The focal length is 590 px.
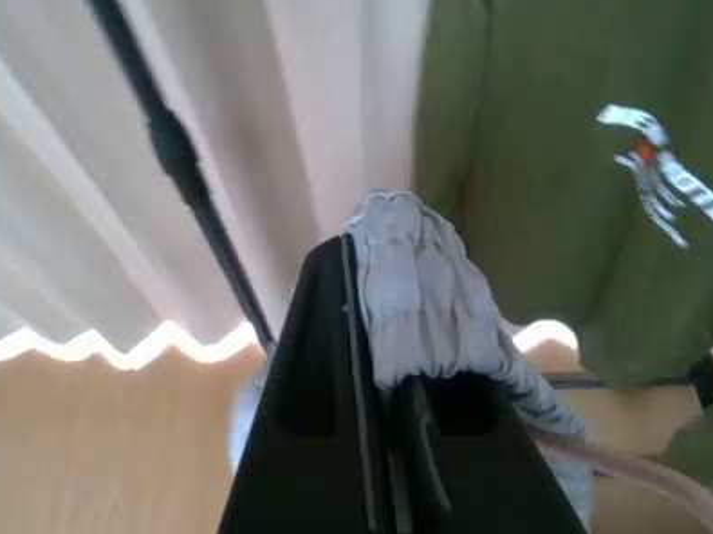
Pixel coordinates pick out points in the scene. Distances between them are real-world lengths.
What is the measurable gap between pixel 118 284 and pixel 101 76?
57.9 cm

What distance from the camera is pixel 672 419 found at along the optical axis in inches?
43.80

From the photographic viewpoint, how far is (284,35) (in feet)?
2.117

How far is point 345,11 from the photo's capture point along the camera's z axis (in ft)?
1.984

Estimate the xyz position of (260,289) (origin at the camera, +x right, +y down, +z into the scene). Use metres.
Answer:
(-0.164, 0.038, 1.001)

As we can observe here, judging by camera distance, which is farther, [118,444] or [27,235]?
[118,444]

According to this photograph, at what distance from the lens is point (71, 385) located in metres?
1.359

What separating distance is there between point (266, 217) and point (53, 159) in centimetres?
28.8

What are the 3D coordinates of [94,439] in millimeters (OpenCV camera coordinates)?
(-590, 389, 1286)

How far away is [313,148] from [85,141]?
0.945ft

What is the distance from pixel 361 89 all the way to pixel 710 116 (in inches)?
14.53

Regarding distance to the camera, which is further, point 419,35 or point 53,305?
point 53,305

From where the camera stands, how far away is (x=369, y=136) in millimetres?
742

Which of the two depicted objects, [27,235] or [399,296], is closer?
[399,296]

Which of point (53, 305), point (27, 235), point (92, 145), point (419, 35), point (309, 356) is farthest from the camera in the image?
point (53, 305)

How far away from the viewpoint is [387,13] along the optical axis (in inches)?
21.92

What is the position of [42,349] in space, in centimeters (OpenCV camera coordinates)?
(-76.8, 20.0, 139.1)

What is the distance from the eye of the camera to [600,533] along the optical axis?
40.68 inches

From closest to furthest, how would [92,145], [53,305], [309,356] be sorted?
[309,356]
[92,145]
[53,305]

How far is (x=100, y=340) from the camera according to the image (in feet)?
4.439

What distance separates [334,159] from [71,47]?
0.350 metres

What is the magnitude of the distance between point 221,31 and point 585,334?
0.549 metres

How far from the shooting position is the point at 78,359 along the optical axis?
139.0 cm
